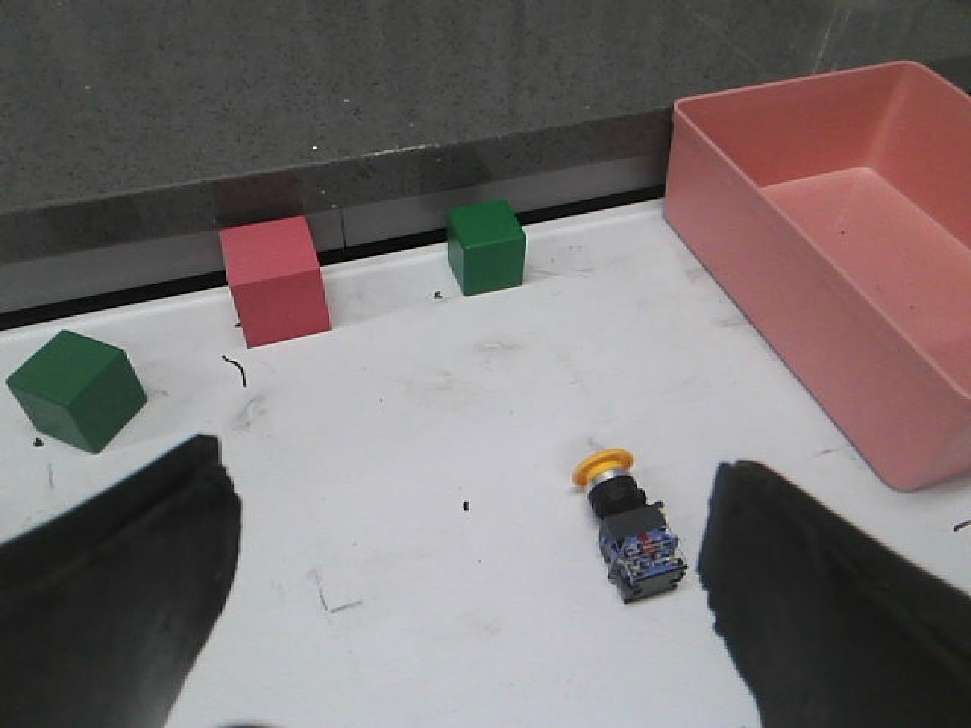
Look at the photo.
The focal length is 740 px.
**Question:** If each half of the frame held a separate inventory, which half's inventory, left or right, would be missing the pink bin seen at (821, 188)?
[a] right
[b] left
**Answer:** [b]

**Question:** Should a rope on the green cube seen at (79, 390) be pulled leftwards to centre it in the frame?
[a] yes
[b] no
**Answer:** [b]

**Question:** With x growing to the right, is centre_x minus the pink bin seen at (821, 188)'s x greater than zero?
[a] yes
[b] no
**Answer:** [b]

